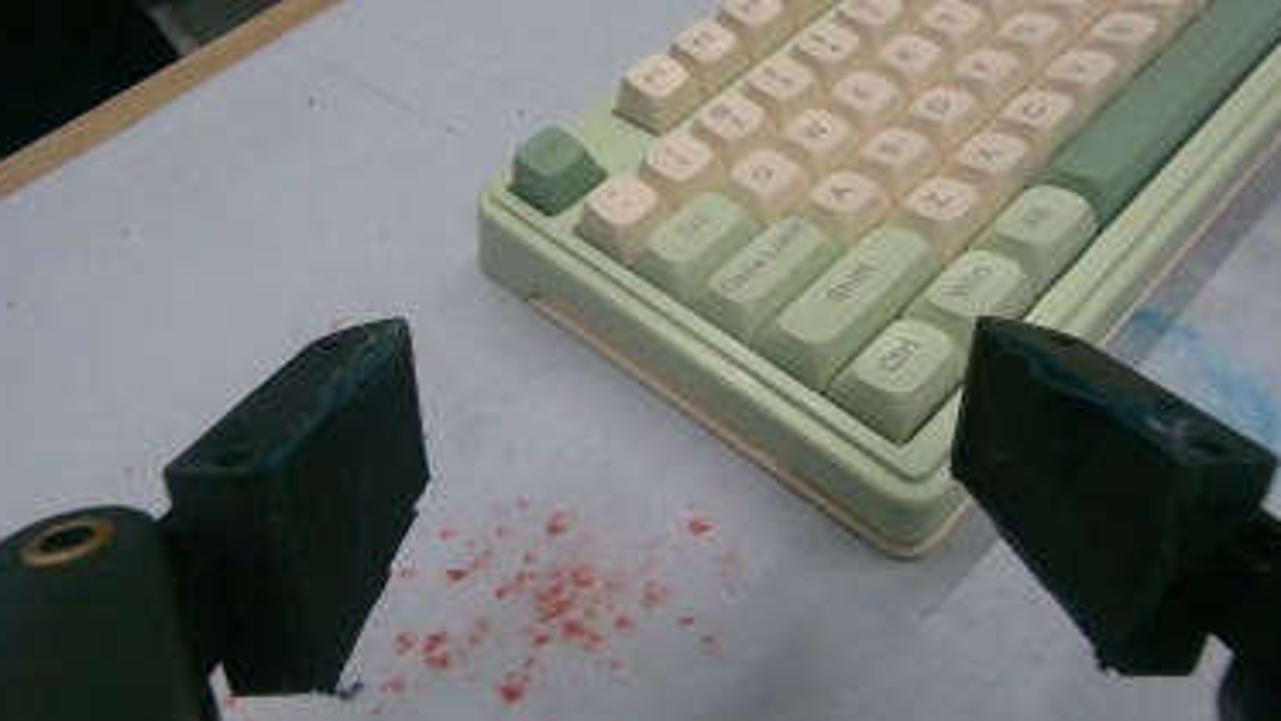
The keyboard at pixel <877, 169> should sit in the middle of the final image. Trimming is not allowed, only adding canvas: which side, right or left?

Right

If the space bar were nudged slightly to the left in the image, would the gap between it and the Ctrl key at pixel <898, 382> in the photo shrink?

Yes

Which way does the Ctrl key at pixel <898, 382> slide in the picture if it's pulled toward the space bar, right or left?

Right

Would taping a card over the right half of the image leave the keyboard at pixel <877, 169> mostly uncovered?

No

